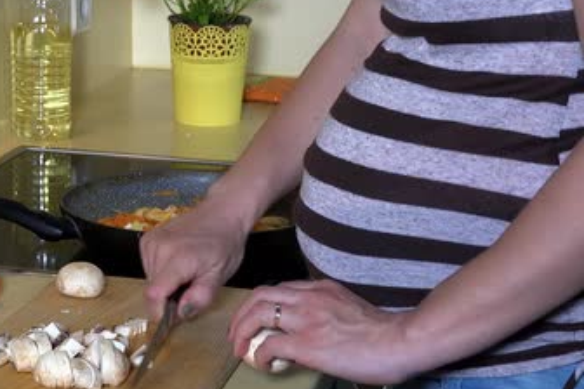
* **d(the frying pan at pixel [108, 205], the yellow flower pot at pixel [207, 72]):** 0.51 metres.
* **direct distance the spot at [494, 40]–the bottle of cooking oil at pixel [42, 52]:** 1.23 metres.
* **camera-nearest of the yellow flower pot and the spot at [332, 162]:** The spot at [332, 162].
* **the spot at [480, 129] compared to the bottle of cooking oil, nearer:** The spot at [480, 129].
